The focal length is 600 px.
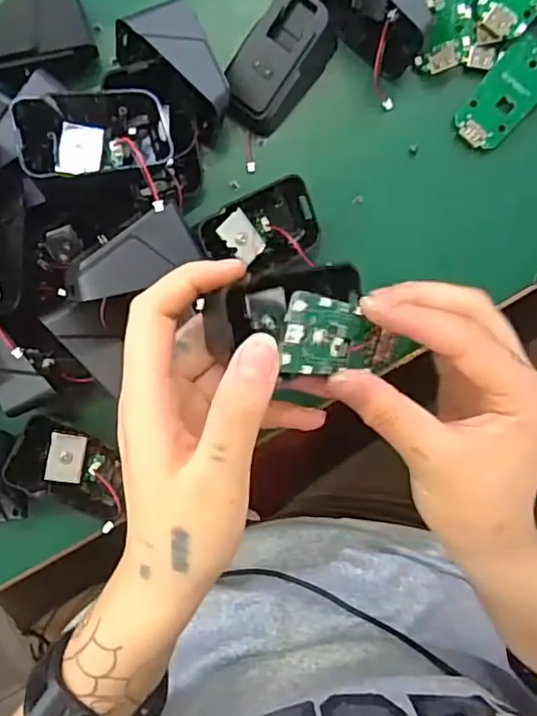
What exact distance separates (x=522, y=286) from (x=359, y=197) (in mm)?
105

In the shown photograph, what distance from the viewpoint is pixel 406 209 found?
0.36 metres

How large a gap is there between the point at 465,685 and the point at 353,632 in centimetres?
8.0

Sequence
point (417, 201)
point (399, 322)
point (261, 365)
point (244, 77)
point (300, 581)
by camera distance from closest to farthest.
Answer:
point (261, 365)
point (399, 322)
point (244, 77)
point (417, 201)
point (300, 581)

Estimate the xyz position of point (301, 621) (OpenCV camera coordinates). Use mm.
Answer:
(19, 165, 381)

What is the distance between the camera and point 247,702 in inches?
13.15

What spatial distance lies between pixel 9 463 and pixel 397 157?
0.892 feet

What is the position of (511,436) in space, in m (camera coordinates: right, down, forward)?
(0.098, 0.032, 0.258)

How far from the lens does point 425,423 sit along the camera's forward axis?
0.855 feet

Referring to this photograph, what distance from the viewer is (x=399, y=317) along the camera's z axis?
0.25m

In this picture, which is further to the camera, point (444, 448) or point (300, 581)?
point (300, 581)

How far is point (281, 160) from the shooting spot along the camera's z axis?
348mm

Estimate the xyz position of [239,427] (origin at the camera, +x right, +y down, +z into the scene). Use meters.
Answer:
(-0.012, 0.026, 0.221)

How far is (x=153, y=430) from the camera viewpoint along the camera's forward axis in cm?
23.1

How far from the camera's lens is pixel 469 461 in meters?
0.26

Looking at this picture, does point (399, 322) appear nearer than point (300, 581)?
Yes

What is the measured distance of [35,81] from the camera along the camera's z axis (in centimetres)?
30.1

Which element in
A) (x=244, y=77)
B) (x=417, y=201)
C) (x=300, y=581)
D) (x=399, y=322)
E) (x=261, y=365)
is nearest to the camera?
(x=261, y=365)

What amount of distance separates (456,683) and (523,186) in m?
0.27

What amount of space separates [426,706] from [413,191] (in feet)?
0.87

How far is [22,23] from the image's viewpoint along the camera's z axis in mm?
296

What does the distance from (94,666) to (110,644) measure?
17 mm
